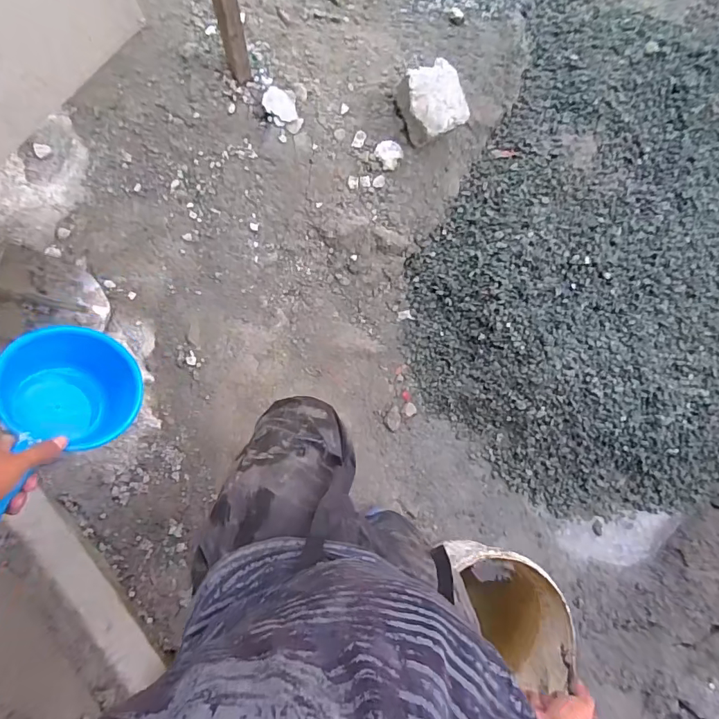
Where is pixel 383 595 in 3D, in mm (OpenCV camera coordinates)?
(20, 194, 358)

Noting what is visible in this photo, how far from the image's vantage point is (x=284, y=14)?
4.281 ft

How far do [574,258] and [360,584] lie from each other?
53.67 inches

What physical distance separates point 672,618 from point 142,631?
60.34 inches

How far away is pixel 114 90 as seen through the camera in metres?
1.235

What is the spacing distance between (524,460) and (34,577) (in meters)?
1.349

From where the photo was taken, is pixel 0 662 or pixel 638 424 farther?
pixel 638 424

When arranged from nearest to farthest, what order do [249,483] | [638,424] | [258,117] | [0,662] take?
[249,483] < [0,662] < [258,117] < [638,424]

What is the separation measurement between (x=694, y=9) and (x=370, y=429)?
1980 millimetres

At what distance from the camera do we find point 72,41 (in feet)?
3.134

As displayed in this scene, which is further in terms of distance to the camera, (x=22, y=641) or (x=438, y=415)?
(x=438, y=415)

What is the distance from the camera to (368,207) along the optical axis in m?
1.379

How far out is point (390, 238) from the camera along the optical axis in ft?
4.596

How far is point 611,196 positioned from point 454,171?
0.529 meters

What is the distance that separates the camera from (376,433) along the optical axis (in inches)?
56.94

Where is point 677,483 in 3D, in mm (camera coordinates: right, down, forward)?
(1102, 430, 1503)

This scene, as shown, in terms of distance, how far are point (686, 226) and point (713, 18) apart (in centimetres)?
88.5

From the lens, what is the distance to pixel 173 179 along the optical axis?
1253mm

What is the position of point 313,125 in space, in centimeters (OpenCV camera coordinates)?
(-13.5, -69.0, 127.7)

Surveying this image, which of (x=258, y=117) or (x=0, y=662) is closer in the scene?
(x=0, y=662)

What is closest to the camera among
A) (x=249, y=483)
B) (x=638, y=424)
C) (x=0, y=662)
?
(x=249, y=483)

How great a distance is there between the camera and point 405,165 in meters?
1.370

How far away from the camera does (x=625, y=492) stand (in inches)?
58.96
